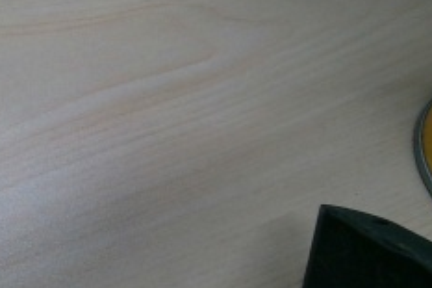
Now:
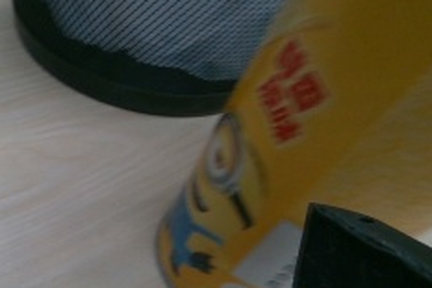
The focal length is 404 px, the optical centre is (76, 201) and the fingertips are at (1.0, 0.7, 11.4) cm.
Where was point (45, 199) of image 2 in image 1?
[231, 75]
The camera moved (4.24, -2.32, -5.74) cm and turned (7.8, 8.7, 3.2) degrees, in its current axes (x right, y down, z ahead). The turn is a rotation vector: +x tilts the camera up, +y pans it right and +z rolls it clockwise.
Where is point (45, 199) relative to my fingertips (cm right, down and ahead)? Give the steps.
Same point in image 1: (231, 75)
Lens distortion: small
Corrected for the turn = (231, 75) rotated by (-7.8, -8.7, -3.2) degrees = (155, 131)
Disparity in x = 155 - 45 = 110 px
Pixels from centre = 155 - 76 = 79 px
Depth = (focal length * move right - pixels from centre * move ahead) / disparity = (404 * 4.24 - 79 * (-5.74)) / 110 = (1712.96 - (-453.46)) / 110 = 2166.42 / 110 = 19.7 cm
Right of the camera = (x - centre x) * depth / focal length = (45 - 76) * 19.7 / 404 = -1.5 cm
Down from the camera = (y - centre y) * depth / focal length = (199 - 201) * 19.7 / 404 = -0.1 cm
Offset = (right, down, depth) - fingertips = (-1.5, -0.1, 19.7) - (1.0, 0.7, 11.4) = (-2.5, -0.8, 8.3) cm
Between the fingers? no
